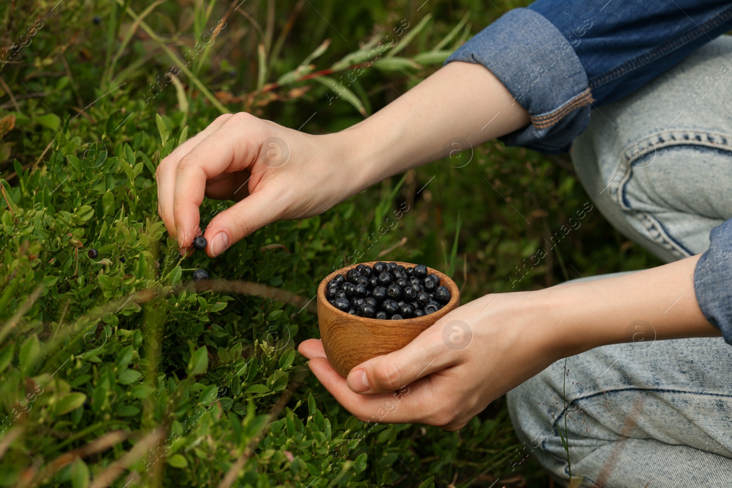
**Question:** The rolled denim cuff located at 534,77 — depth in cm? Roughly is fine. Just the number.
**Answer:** 77

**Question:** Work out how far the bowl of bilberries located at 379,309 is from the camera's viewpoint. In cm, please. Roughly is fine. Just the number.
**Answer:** 63

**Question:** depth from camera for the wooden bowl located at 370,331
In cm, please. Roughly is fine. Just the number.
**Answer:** 60

